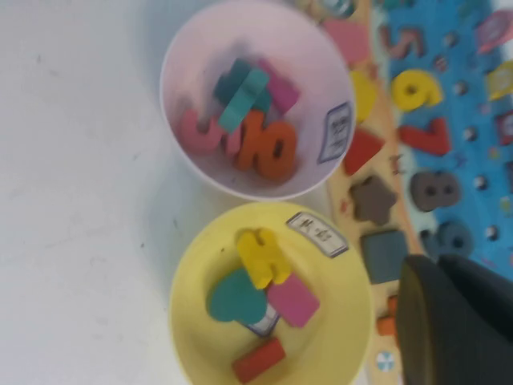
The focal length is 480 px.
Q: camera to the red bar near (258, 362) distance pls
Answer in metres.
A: Roughly 0.294 metres.
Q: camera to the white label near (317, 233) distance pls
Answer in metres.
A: Roughly 0.300 metres.
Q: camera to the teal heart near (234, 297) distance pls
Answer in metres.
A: Roughly 0.296 metres.
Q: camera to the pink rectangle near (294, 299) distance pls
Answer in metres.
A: Roughly 0.309 metres.
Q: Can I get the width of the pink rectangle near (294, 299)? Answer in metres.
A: 0.029 metres or so.
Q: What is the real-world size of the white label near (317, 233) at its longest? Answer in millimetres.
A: Best guess, 39 millimetres.
